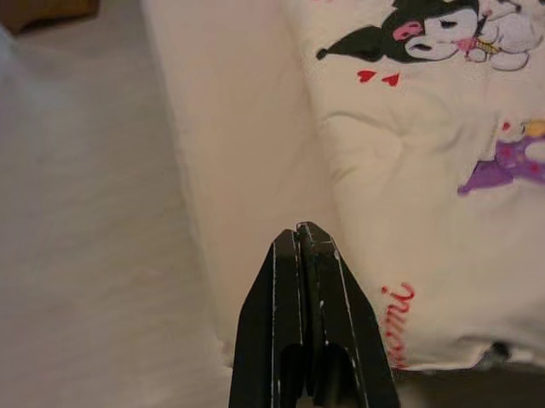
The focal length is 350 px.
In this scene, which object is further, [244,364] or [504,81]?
[504,81]

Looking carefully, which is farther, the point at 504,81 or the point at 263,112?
the point at 263,112

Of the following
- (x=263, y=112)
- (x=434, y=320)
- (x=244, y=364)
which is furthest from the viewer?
(x=263, y=112)

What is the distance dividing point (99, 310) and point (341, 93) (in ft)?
2.81

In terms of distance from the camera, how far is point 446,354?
0.33 meters

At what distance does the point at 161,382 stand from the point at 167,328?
0.12 meters

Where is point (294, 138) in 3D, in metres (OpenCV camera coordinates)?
(0.022, -0.109, 0.561)

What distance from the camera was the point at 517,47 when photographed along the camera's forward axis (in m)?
0.45

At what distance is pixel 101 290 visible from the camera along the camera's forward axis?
95.1 cm

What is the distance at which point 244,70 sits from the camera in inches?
24.84

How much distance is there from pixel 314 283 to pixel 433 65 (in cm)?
47.9

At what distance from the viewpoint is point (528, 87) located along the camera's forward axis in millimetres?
422

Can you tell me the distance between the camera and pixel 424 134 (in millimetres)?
422

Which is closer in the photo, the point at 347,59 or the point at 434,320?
the point at 434,320

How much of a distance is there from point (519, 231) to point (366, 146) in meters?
0.20

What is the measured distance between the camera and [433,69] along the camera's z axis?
18.02 inches

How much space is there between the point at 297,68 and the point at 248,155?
0.643 feet

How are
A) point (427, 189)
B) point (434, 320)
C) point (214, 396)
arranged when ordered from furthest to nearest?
point (214, 396) → point (427, 189) → point (434, 320)

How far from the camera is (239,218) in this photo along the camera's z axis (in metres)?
0.52

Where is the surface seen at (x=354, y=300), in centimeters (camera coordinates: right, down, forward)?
(1.6, 2.1, 7.3)

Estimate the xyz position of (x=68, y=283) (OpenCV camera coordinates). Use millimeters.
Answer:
(-611, 227, 972)

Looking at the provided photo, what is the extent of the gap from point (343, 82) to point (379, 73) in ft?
0.16

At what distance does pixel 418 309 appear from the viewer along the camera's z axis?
34.4cm
